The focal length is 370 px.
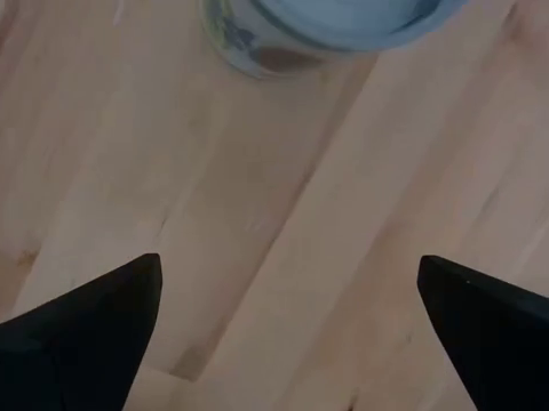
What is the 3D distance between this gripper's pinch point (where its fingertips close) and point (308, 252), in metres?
0.089

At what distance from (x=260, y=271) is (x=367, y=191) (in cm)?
7.0

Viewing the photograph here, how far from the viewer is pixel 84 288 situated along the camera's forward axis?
7.6cm

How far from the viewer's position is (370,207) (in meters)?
0.199

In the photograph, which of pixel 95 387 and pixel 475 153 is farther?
pixel 475 153

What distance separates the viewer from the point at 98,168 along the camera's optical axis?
16.1cm

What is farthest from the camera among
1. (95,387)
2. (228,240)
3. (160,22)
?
(228,240)

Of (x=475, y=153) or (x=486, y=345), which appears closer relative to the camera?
(x=486, y=345)

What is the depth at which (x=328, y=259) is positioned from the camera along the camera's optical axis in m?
0.202

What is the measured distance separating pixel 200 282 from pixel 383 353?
125mm

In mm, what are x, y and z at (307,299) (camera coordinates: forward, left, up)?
(206, -18, -52)

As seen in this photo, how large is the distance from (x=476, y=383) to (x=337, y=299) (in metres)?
0.128

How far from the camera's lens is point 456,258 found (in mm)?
221

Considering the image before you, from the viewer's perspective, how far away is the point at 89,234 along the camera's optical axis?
16.8 centimetres

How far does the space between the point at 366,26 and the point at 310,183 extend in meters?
0.101

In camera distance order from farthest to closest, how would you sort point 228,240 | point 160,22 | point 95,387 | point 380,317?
point 380,317
point 228,240
point 160,22
point 95,387

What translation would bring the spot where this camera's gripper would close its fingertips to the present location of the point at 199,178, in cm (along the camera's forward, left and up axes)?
(6.3, 4.2, 3.3)

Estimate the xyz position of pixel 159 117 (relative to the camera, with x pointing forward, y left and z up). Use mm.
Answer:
(161, 51, 39)

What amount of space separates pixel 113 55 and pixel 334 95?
3.91 inches

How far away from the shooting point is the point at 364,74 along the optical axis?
0.588ft

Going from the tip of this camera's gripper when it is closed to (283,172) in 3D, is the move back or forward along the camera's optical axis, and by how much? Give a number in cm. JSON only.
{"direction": "forward", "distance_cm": 7.2}

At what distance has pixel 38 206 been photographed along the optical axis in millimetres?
159

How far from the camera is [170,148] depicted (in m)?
0.166

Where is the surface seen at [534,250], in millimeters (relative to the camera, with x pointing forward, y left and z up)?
(234, -163, -28)

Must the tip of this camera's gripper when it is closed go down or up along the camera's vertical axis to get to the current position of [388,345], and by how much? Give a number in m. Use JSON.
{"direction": "down", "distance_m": 0.066}

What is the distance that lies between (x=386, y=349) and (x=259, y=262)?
104 mm
